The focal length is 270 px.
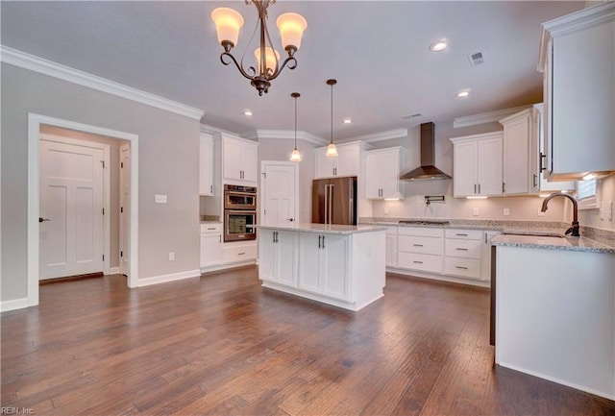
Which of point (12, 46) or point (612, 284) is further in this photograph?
point (12, 46)

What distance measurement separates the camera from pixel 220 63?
306 cm

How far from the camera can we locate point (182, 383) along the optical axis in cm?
175

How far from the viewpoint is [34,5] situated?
2.21 meters

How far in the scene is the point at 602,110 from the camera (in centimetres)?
165

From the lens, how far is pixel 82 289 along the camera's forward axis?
3.76 meters

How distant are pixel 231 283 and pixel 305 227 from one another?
5.31 feet

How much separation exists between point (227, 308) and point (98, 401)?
4.98 ft

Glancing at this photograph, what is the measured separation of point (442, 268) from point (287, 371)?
3.47 m

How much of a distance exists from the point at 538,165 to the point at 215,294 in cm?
451

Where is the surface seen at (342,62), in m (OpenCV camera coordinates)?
(0.39, -1.60, 3.00)

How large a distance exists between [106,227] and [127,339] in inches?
127

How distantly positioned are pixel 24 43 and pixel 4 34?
16cm

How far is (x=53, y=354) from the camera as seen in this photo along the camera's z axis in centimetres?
207

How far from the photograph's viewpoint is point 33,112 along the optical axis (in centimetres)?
307

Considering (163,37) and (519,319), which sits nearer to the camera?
(519,319)

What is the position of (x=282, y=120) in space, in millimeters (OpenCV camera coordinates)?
(-474, -1628, 5066)

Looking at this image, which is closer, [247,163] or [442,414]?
[442,414]

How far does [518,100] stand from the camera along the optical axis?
13.0 ft

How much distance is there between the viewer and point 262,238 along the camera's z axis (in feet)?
12.9

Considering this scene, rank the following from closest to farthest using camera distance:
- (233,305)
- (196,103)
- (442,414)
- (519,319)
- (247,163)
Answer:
(442,414) → (519,319) → (233,305) → (196,103) → (247,163)

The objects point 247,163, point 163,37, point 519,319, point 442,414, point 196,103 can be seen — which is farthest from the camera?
point 247,163

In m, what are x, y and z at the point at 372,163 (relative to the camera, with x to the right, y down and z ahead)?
(1.33, -0.90, 5.56)
